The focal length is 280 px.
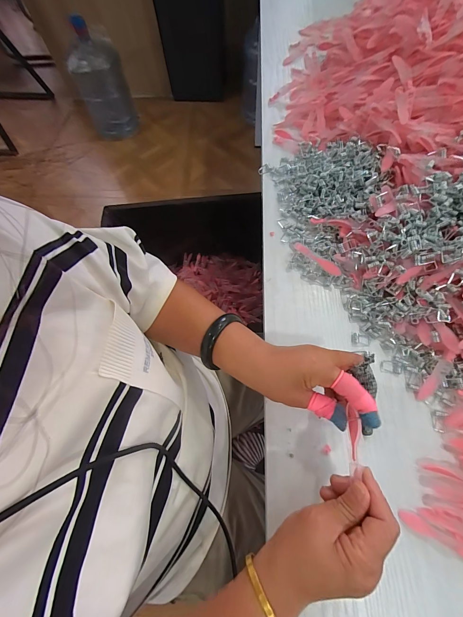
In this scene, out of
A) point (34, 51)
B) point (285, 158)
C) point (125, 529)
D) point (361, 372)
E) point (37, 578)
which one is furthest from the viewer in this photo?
point (34, 51)

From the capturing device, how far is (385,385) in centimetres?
34.7

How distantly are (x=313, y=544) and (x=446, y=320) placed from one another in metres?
0.281

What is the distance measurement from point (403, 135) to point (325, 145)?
122 millimetres

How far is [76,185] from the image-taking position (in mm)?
1571

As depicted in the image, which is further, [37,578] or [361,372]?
[361,372]

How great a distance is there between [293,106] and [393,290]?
0.431 metres

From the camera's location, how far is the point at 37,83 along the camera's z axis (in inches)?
67.89

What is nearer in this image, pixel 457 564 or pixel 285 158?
pixel 457 564

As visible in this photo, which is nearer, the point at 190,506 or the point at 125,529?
the point at 125,529

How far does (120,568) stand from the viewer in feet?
0.700

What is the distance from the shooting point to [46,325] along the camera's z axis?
213 millimetres

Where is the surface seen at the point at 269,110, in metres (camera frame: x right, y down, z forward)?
(0.079, -0.410, 0.578)

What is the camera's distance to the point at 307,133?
520mm

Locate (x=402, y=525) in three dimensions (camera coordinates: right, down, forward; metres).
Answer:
(0.177, 0.225, 0.290)

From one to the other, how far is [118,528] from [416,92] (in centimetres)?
64.3

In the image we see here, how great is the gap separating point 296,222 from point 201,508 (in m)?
0.417

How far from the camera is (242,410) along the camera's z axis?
499 millimetres

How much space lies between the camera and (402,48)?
46.4 centimetres

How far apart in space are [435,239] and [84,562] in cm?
46.4

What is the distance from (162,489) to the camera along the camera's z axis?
286 mm

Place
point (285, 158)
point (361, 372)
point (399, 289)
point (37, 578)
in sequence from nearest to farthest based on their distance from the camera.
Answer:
point (37, 578) < point (361, 372) < point (399, 289) < point (285, 158)

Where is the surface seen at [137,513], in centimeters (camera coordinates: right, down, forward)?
(-8.1, 17.6, 24.0)
